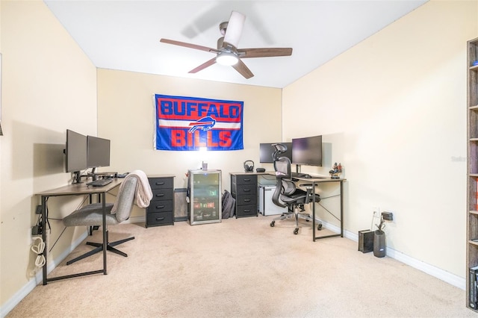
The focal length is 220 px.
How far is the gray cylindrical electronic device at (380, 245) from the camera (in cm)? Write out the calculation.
Edge pixels: (379, 229), (379, 257)
True span ≈ 32.2 cm
Span in the image = 257 - 229 = 28 px
Distance from the camera = focal length × true span / span in the image = 220 × 32.2 / 28 = 253.0 cm
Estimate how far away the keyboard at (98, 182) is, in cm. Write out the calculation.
Edge pixels: (87, 185), (113, 180)
True span ≈ 29.2 cm
Span in the image = √((113 - 87)² + (185 - 180)²) = 26 px
Distance from the camera = focal length × true span / span in the image = 220 × 29.2 / 26 = 247.1 cm
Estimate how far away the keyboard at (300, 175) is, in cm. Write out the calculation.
Edge pixels: (291, 175), (311, 176)
True span ≈ 33.2 cm
Span in the image = √((311 - 291)² + (176 - 175)²) = 20 px
Distance from the camera = focal length × true span / span in the image = 220 × 33.2 / 20 = 365.2 cm
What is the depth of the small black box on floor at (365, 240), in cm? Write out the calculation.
Edge pixels: (365, 229), (365, 253)
True span ≈ 27.9 cm
Span in the image = 253 - 229 = 24 px
Distance from the camera = focal length × true span / span in the image = 220 × 27.9 / 24 = 255.8 cm
